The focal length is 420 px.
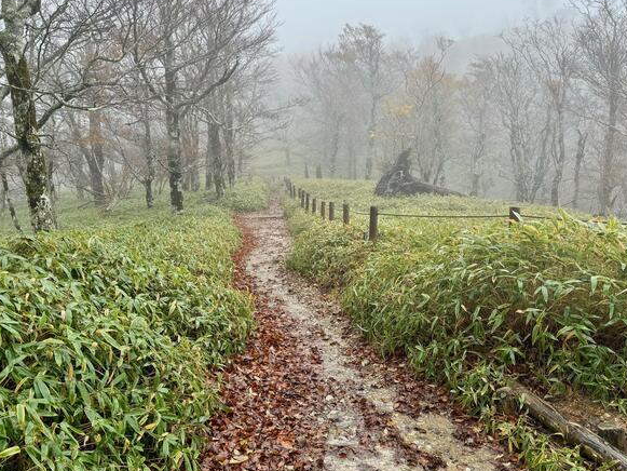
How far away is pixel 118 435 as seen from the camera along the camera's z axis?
309cm

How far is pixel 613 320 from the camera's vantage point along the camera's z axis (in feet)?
14.1

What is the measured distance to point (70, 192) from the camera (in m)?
35.2

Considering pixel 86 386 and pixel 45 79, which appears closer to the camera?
pixel 86 386

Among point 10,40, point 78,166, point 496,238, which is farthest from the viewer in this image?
point 78,166

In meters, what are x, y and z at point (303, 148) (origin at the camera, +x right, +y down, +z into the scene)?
(-1.40, -12.23, 60.40)

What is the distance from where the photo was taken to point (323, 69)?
149 ft

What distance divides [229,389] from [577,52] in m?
27.9

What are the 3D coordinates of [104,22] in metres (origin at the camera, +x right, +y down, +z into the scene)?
(-4.35, -4.42, 8.92)

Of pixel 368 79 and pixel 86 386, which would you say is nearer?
pixel 86 386

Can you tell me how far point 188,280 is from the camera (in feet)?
21.2

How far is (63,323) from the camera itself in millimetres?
3490

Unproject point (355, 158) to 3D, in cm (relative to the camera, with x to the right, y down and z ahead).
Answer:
(464, -848, 4722)

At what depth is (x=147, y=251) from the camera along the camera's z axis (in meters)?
7.58

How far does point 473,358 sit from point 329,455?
2.08 metres

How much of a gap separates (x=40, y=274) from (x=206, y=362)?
6.57 feet

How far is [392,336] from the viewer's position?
5921mm

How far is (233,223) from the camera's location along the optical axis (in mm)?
16733

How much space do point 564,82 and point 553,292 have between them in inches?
1017

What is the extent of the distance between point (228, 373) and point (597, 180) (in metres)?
29.2

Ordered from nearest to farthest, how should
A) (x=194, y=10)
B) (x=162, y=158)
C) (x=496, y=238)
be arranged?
(x=496, y=238), (x=194, y=10), (x=162, y=158)

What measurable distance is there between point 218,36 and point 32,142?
336 inches

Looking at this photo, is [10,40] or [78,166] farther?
[78,166]
